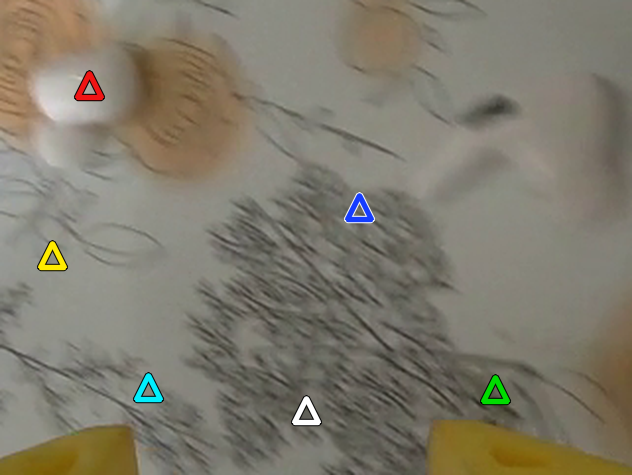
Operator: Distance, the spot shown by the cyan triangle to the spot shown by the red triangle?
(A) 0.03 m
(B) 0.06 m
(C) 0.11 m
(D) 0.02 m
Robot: B
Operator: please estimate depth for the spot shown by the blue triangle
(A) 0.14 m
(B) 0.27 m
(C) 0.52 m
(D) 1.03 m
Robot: A
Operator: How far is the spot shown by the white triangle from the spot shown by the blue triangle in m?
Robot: 0.04 m
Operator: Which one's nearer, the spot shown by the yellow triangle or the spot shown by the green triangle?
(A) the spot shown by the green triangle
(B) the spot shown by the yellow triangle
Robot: A
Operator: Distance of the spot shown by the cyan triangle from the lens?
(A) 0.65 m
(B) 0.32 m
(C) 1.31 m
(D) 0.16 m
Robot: D
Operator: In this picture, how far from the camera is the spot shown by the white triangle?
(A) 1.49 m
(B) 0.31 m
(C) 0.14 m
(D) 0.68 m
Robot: C
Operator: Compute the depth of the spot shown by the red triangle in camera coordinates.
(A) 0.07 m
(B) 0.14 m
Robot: B
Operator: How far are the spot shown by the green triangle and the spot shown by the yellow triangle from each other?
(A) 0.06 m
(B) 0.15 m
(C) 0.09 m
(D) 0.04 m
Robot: C
